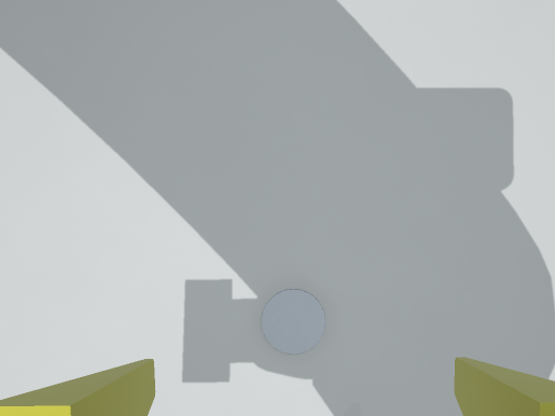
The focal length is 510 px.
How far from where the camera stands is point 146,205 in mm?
192

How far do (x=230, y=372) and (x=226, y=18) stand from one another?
13.3 centimetres

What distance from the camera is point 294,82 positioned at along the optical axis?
0.633ft

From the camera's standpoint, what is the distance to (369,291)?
0.187 metres

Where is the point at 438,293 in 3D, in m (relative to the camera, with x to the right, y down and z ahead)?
(0.060, 0.032, 0.185)

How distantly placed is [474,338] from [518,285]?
1.02 inches

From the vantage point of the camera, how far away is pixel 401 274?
186 mm

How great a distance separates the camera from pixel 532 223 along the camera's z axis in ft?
0.609

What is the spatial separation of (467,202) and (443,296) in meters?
0.037

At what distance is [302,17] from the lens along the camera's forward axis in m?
0.194

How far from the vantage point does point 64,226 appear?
0.632 ft

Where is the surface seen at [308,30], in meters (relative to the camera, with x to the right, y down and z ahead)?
(0.012, -0.068, 0.194)

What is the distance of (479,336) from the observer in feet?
0.603

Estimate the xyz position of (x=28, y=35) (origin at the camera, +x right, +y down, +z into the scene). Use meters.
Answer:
(-0.094, -0.066, 0.198)

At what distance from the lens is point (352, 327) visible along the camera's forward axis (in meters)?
0.186

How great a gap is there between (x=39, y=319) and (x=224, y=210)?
79 millimetres
